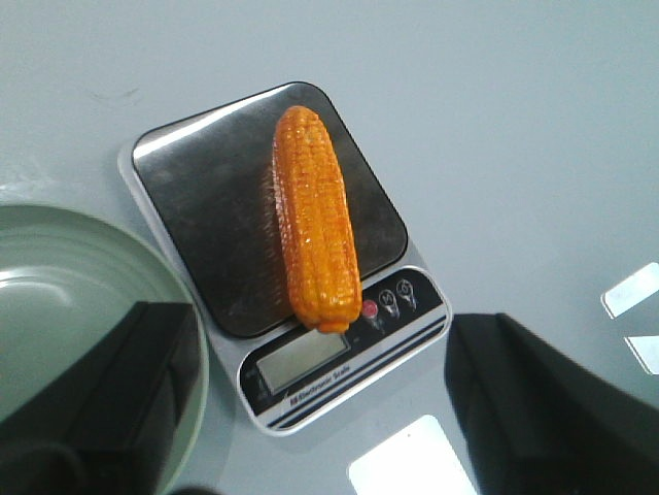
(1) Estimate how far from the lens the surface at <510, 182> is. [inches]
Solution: about 16.1 in
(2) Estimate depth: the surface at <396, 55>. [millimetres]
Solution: about 422 mm
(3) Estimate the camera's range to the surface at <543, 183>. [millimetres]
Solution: about 417 mm
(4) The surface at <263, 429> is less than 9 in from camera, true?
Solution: no
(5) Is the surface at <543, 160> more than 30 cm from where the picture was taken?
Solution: yes
